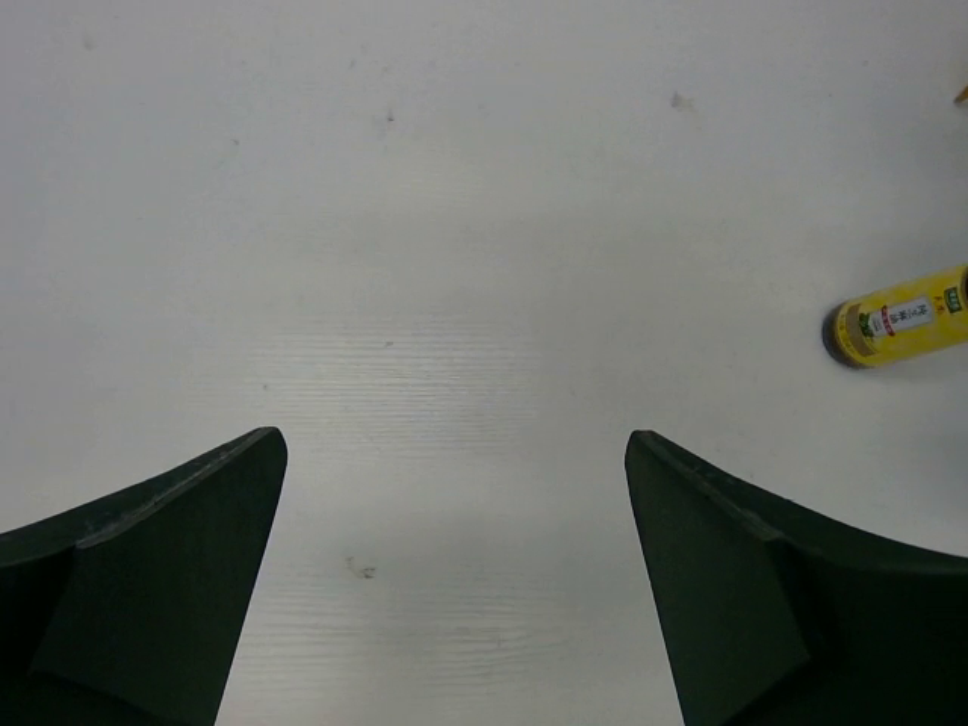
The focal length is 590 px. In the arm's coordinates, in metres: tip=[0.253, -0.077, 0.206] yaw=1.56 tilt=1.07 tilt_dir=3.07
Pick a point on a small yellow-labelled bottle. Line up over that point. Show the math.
Small yellow-labelled bottle: pixel (912, 318)
Where the gripper would land: (433, 464)
Gap right in the image ≈ 0.256 m
Gap up in the image ≈ 0.077 m
Image right, in the arm's axes = (cos(yaw), sin(yaw)) = (cos(1.56), sin(1.56)) = (0.011, 1.000)
Image up, in the arm's axes = (-sin(yaw), cos(yaw)) = (-1.000, 0.011)
Move = gap right · image right + gap up · image up = 0.256 · (0.011, 1.000) + 0.077 · (-1.000, 0.011) = (-0.074, 0.257) m
Goal = tip + move = (0.253, -0.077) + (-0.074, 0.257) = (0.179, 0.180) m
Length of the move = √((-0.074)² + 0.257²) = 0.267 m
Already lined up (within 0.02 m)? 0.267 ≥ 0.02, so no
